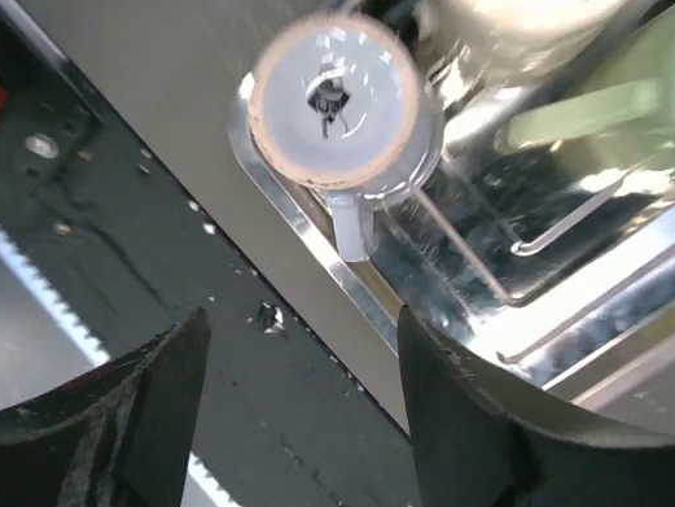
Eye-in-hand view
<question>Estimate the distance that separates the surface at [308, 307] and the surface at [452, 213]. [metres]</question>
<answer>Somewhere around 0.100 m.</answer>
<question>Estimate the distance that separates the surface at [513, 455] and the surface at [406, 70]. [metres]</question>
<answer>Somewhere around 0.152 m.</answer>
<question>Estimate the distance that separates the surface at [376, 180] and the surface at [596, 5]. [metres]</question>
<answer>Somewhere around 0.100 m.</answer>
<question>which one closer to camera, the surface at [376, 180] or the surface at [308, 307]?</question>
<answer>That's the surface at [376, 180].</answer>
